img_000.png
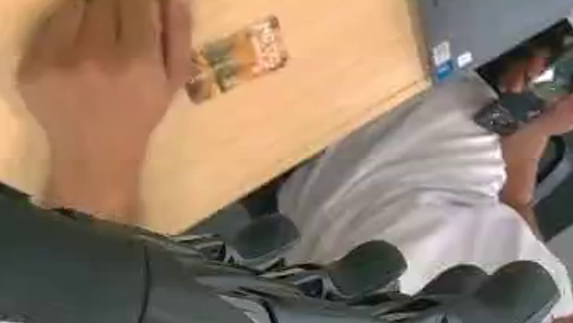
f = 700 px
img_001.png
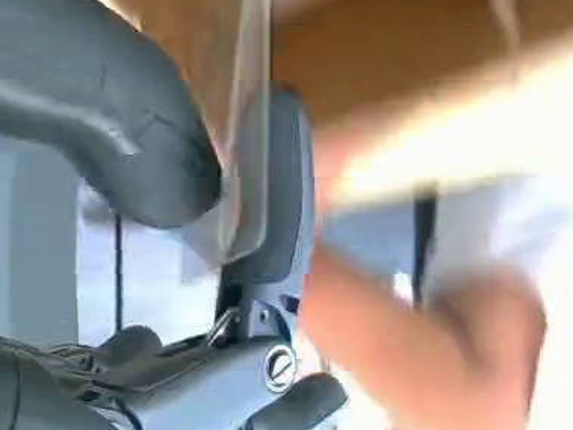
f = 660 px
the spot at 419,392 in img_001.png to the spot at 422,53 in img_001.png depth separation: 380mm.
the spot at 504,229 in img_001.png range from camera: 690mm.
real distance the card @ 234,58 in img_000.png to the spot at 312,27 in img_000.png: 69mm.
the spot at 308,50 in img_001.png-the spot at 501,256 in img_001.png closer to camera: The spot at 308,50 in img_001.png.
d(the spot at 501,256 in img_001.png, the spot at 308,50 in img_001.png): 506mm.
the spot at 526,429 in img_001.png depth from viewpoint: 655mm.
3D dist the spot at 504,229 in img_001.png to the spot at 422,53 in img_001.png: 509mm.
